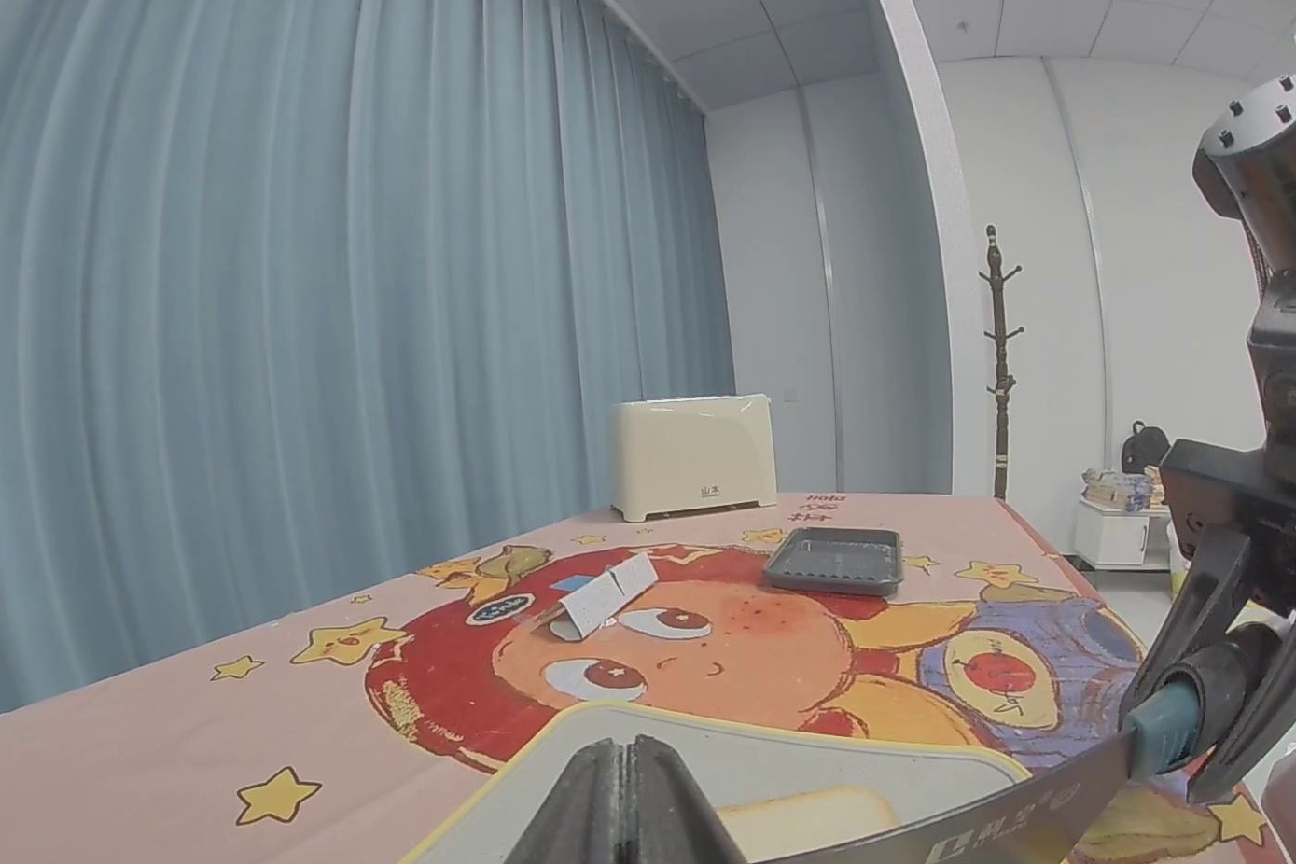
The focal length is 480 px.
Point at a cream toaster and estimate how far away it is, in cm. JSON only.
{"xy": [700, 452], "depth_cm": 65.2}
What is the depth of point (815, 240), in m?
2.452
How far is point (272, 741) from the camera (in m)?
0.197
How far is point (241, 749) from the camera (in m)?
0.187
